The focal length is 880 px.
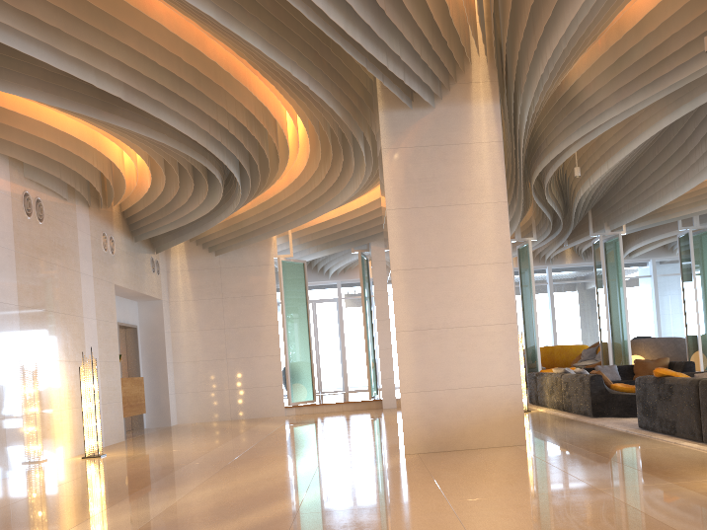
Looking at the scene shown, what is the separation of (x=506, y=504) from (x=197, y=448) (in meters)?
7.09

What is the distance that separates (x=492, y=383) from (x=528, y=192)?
9553 mm

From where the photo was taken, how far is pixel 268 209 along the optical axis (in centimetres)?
1602

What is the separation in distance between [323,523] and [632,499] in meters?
1.87

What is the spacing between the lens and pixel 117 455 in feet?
37.8

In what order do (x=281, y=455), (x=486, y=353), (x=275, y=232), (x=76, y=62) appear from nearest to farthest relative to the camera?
(x=76, y=62), (x=486, y=353), (x=281, y=455), (x=275, y=232)

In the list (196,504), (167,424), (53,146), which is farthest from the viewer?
(167,424)

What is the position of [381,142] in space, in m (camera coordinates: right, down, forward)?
(0.29, -1.24, 9.09)

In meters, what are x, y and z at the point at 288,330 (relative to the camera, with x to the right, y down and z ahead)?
(-1.39, 1.41, 18.93)

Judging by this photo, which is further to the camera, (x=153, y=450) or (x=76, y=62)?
(x=153, y=450)

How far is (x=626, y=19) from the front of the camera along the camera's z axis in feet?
27.7

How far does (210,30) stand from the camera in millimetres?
7629

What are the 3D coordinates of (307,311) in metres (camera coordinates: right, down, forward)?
(-1.02, 1.04, 19.65)

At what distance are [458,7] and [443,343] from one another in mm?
3243

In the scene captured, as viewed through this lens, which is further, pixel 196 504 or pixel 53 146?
pixel 53 146

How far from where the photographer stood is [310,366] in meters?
19.5

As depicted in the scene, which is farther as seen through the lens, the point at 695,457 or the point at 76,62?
the point at 76,62

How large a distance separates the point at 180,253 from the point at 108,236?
14.0 feet

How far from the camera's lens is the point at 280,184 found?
14.7 meters

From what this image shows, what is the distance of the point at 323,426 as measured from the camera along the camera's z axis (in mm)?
14039

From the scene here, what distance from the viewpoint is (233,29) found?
681cm

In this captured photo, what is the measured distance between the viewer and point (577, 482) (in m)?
5.97

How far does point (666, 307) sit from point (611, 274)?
25.0ft
